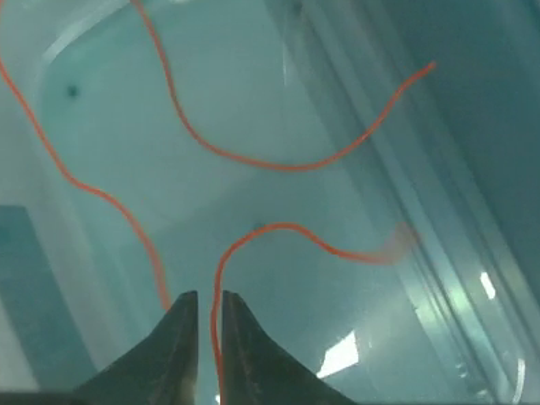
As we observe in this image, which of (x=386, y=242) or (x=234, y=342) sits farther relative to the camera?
(x=386, y=242)

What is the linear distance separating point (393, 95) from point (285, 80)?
0.184 ft

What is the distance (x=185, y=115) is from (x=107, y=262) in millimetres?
92

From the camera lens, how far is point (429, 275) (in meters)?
0.28

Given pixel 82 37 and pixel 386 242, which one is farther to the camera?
pixel 82 37

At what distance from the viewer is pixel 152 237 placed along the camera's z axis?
0.29m

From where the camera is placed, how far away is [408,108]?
0.28 meters

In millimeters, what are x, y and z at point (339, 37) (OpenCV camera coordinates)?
(36, -86, 293)

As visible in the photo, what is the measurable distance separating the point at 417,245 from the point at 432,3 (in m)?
0.11

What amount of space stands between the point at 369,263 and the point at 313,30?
12.6cm

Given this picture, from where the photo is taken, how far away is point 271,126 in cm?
29.2

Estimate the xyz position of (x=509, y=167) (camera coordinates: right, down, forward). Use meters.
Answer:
(0.100, -0.014, 0.237)

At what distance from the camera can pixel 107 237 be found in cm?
29.0

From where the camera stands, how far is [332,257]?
28.1cm

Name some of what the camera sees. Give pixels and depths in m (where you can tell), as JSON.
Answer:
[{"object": "orange cable", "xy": [182, 121]}, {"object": "teal tray", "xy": [537, 121], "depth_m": 0.214}]

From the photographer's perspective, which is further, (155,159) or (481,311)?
(155,159)

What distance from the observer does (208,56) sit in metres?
0.30

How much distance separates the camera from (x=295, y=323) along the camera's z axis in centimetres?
27.9
